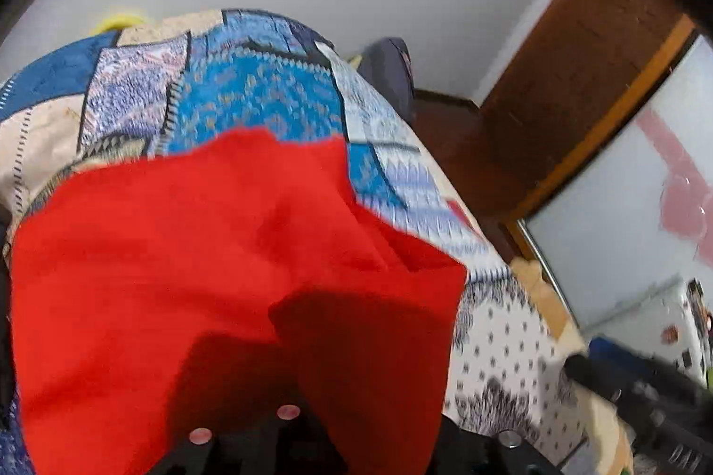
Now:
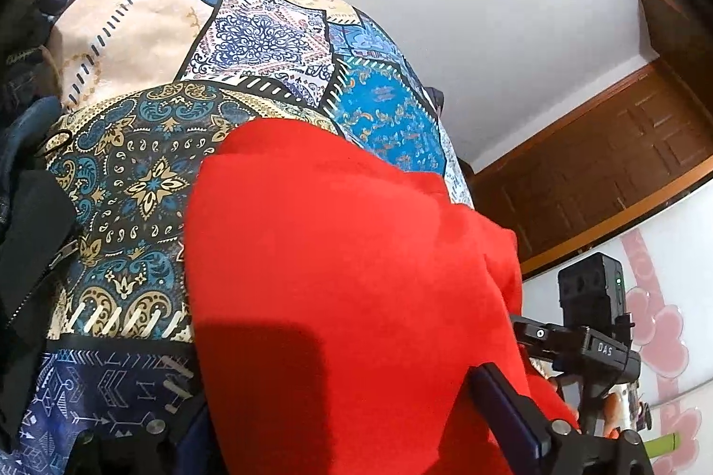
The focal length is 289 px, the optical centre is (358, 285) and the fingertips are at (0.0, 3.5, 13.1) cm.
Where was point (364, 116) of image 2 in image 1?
[206, 109]
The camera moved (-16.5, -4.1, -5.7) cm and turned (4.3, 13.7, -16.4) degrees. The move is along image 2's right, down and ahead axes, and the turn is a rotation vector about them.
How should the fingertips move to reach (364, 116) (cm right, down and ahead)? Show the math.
Match in image 1: (206, 109)
Lens distortion: too large to triangulate
Depth by eye ≈ 26.8 cm
Right of the camera ≈ 0.6 cm
Down from the camera ≈ -17.8 cm
From the fingertips = (right, down, depth) - fingertips = (0.6, -17.8, 26.8) - (0.0, 3.5, 13.1) = (0.6, -21.3, 13.7) cm
Is that point where the fingertips would close? no
